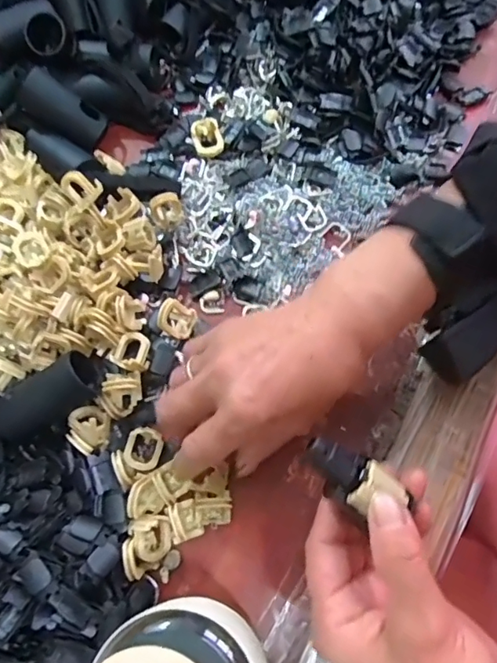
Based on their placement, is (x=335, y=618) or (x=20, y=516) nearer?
(x=335, y=618)

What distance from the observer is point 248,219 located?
1.203ft

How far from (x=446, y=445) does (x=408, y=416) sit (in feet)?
0.085

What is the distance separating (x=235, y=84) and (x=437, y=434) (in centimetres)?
30.8

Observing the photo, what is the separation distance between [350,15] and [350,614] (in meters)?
0.395

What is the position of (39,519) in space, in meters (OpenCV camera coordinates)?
(-0.116, 0.105, 0.289)

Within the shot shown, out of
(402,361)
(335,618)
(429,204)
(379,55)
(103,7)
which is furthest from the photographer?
(103,7)

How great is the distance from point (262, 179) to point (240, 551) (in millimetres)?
255

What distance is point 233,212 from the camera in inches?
14.76

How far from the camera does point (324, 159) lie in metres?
0.376

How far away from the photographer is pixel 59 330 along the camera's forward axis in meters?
0.335

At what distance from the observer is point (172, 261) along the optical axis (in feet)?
1.218

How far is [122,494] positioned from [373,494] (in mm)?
152

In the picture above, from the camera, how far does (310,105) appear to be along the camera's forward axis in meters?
0.394

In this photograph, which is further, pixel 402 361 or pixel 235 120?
pixel 235 120

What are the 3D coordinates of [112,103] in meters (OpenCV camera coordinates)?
(-0.107, -0.180, 0.409)

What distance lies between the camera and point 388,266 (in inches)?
10.14

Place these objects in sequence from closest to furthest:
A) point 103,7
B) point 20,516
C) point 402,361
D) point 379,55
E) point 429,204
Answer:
point 429,204
point 20,516
point 402,361
point 379,55
point 103,7

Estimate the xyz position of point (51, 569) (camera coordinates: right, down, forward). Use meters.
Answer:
(-0.106, 0.127, 0.277)

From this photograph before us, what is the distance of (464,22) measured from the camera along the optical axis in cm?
41.4

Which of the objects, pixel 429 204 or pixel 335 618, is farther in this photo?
pixel 429 204

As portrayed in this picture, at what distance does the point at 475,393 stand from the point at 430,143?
0.192 meters

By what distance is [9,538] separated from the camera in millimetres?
286
